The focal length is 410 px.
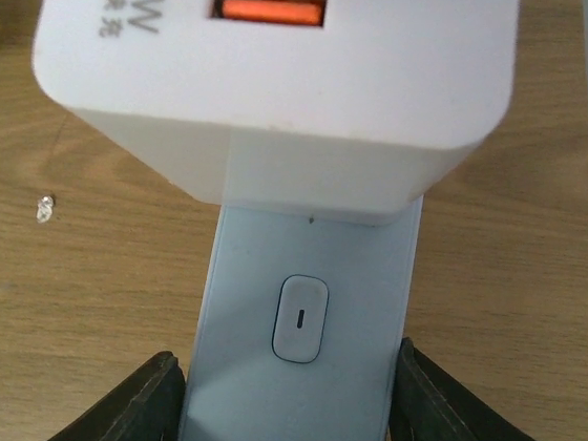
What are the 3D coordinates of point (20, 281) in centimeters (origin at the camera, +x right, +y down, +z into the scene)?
(-8.1, 1.8, 11.9)

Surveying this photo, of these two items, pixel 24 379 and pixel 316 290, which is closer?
pixel 316 290

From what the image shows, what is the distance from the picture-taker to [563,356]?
4.40 inches

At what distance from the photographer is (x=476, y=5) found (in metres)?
0.043

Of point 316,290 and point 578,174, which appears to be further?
point 578,174

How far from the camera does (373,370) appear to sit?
0.084 m

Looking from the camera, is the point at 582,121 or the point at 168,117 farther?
the point at 582,121

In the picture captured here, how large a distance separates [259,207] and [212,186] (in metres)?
0.016

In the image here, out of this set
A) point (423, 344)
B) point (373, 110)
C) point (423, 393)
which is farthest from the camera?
point (423, 344)

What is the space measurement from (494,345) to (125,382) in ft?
0.311

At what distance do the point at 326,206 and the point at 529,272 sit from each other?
7.4 centimetres

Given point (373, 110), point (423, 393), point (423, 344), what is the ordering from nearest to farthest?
point (373, 110)
point (423, 393)
point (423, 344)

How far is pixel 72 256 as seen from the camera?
12.0 cm

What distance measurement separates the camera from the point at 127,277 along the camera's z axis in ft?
0.387

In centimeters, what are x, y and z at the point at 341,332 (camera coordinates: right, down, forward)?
(1.0, 2.3, 8.5)

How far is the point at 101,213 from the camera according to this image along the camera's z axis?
121 mm

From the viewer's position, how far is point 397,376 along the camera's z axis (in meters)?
0.083

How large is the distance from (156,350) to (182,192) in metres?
0.046

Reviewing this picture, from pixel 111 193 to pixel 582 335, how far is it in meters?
0.140

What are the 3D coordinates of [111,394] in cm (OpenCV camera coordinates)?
(-3.0, 2.9, 6.7)

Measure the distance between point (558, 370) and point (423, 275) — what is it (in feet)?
0.143

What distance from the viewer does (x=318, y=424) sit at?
0.083 m

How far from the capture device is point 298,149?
0.048 m
